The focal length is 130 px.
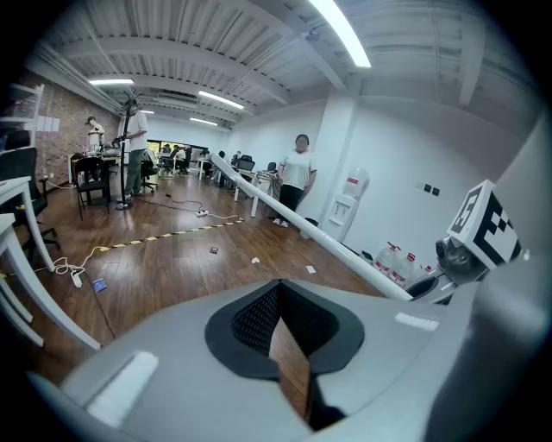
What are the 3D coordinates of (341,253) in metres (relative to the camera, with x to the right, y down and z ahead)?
(0.085, 0.048, 0.158)

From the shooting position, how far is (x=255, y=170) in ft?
12.603

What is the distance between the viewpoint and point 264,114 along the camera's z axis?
11.552 ft

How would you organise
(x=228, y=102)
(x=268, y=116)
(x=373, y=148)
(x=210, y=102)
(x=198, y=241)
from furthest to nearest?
(x=210, y=102), (x=268, y=116), (x=228, y=102), (x=373, y=148), (x=198, y=241)

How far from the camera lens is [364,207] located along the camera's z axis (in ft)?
5.750

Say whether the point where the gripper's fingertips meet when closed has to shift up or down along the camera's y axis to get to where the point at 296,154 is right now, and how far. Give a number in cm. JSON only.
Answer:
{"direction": "up", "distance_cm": 107.6}

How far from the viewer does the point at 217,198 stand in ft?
9.234

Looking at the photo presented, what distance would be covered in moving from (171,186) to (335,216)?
3759 mm

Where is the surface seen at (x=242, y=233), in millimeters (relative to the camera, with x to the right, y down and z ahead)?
(-468, 227, 1752)

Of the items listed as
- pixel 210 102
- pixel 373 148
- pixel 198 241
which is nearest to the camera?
pixel 198 241

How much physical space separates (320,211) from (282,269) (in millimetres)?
1288

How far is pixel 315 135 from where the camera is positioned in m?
2.255

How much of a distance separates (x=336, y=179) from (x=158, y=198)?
10.566 feet

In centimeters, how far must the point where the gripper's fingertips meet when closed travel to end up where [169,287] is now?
110.5

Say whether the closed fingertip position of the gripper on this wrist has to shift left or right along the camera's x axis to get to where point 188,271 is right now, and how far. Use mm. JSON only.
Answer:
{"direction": "left", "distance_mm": 745}

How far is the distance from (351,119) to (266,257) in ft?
7.859

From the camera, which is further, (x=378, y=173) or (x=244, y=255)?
(x=378, y=173)

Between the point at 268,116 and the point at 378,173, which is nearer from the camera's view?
the point at 378,173

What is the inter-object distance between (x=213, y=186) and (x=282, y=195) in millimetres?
2580

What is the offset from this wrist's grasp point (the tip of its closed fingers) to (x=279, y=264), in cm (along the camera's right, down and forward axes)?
(2.4, 46.1, 124.9)

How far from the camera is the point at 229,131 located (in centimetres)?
551.8

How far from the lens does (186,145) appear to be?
4.652 metres

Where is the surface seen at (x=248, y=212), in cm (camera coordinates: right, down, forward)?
(-55.0, -8.3, 252.1)

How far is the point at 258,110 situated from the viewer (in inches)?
149.17

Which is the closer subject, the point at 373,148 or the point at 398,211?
the point at 398,211

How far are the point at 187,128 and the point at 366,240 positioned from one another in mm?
7152

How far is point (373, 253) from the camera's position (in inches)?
64.63
